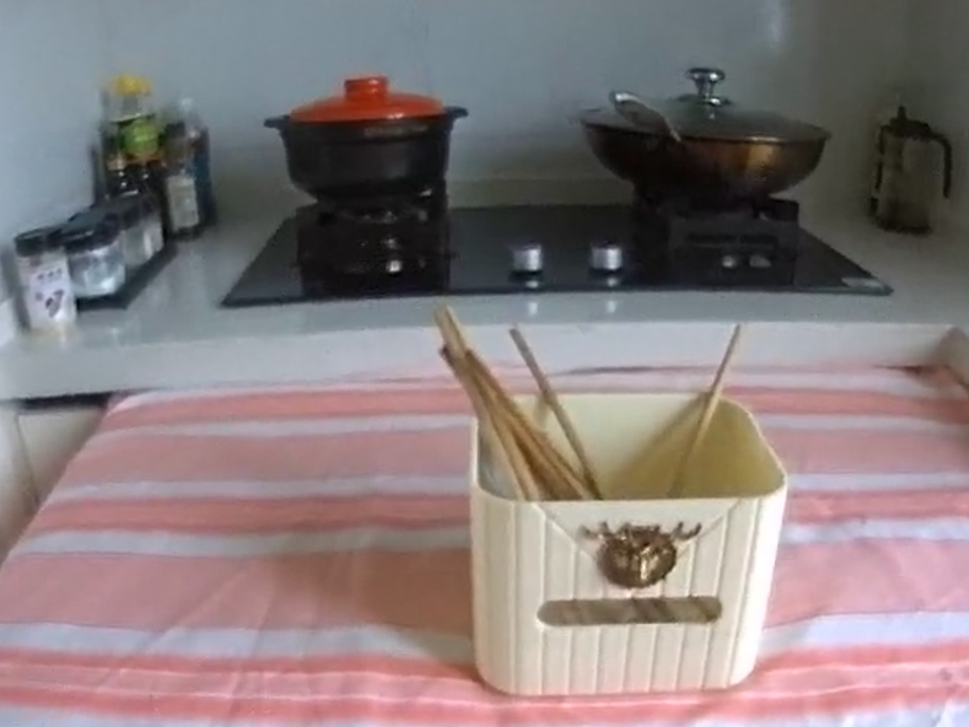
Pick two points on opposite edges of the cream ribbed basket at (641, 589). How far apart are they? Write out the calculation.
True size ≈ 15.9 cm
Opposite edges: (472, 546), (780, 541)
Size in the image = √((780 - 472)² + (546 - 541)²) = 308 px
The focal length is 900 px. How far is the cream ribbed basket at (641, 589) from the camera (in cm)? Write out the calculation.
Depth = focal length × true size / size in the image = 900 × 15.9 / 308 = 46.5 cm
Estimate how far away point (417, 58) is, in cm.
125.0
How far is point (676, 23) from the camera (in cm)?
121.5
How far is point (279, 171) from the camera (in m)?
1.329
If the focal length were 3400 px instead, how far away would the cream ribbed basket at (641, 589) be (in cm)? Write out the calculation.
Depth = focal length × true size / size in the image = 3400 × 15.9 / 308 = 175.5 cm
